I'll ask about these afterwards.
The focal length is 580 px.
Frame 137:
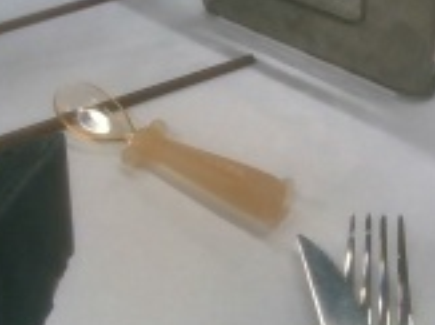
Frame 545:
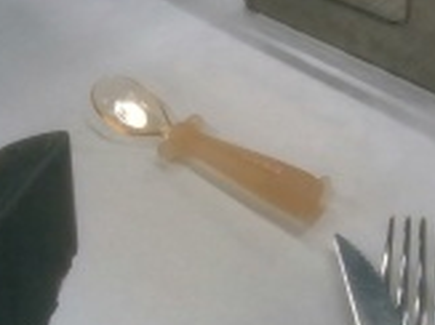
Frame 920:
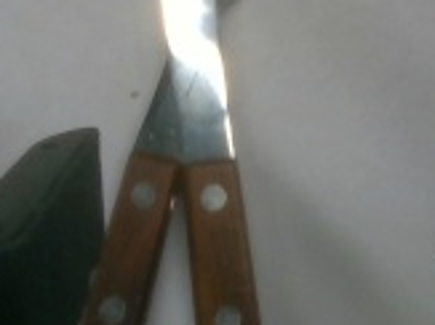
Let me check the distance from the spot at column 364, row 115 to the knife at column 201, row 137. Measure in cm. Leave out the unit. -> 4.4
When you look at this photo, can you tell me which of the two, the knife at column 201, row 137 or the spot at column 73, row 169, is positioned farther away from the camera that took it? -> knife at column 201, row 137
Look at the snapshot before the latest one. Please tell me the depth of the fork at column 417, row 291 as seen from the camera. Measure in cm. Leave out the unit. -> 20.7
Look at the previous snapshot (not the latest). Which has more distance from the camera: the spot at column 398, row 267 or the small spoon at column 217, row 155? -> small spoon at column 217, row 155
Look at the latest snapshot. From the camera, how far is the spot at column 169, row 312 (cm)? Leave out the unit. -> 14.2
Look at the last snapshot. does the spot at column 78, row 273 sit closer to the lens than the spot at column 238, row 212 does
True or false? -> True
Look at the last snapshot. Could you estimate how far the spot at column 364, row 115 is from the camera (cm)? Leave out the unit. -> 15.2
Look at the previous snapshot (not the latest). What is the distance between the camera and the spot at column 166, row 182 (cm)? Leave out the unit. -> 26.0
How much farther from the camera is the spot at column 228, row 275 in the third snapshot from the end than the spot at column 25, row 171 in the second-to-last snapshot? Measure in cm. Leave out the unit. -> 14.1
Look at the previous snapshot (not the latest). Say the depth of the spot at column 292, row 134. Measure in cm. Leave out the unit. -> 27.0
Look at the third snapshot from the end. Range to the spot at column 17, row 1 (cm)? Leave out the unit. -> 39.0
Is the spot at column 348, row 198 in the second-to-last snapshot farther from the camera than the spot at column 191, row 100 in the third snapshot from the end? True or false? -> False
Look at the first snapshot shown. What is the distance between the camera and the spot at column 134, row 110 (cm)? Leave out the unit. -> 29.5
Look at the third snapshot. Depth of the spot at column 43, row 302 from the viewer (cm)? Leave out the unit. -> 7.7
